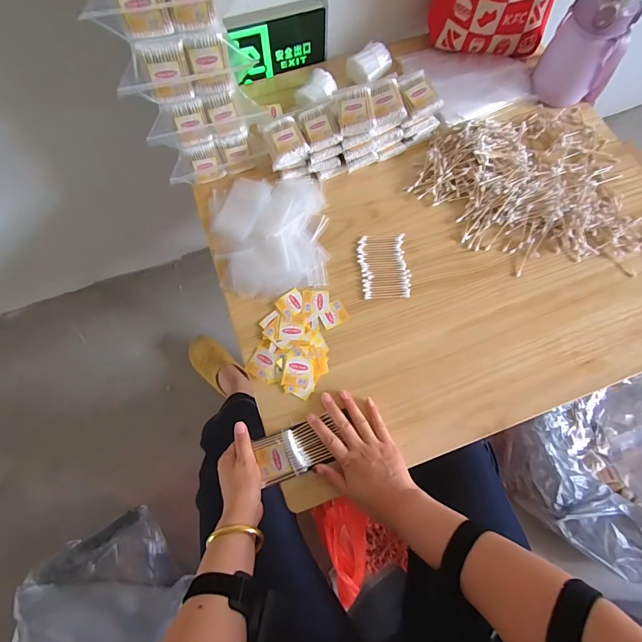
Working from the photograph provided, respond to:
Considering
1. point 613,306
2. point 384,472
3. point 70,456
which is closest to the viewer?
point 384,472

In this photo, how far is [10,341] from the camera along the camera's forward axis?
1047 mm

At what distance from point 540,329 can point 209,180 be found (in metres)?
0.600

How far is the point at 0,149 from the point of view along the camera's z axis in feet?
3.755

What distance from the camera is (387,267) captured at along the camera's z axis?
58.3 centimetres

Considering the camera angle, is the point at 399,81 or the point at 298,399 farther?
the point at 399,81

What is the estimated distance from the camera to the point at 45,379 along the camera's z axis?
3.300 feet

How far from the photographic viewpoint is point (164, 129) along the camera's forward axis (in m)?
0.543

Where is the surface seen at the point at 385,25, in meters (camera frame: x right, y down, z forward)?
(0.126, -0.578, 0.702)

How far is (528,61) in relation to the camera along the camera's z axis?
28.75 inches

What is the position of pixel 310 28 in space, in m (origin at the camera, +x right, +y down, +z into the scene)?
(-0.020, -0.557, 0.684)

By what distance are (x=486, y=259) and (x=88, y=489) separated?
1087 millimetres

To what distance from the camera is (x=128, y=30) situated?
43.4cm

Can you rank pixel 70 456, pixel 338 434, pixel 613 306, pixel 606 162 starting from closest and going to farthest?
pixel 338 434 < pixel 613 306 < pixel 606 162 < pixel 70 456

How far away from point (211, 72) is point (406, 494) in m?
0.607

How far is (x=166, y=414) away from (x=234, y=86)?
832 millimetres

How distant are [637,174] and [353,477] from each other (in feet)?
2.321

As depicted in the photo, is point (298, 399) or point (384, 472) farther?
point (298, 399)

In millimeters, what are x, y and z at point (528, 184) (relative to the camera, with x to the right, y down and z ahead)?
(350, -231, 605)

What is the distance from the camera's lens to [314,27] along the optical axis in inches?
26.91

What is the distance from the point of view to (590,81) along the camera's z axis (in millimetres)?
653

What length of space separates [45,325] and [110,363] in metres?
0.241

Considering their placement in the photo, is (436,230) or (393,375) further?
(436,230)
